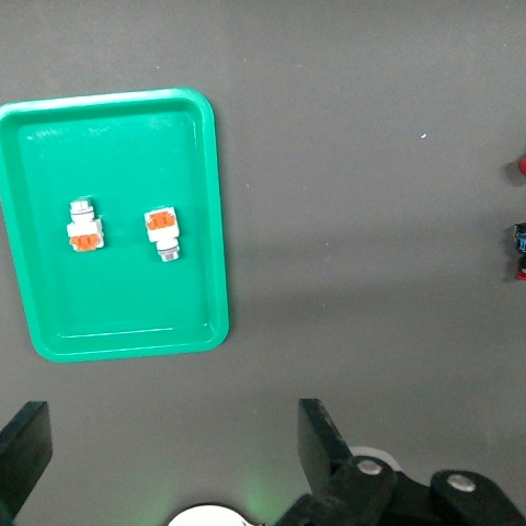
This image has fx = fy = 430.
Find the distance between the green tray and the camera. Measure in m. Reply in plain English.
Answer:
Approximately 0.524 m.
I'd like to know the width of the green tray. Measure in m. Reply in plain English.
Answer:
It measures about 0.262 m.
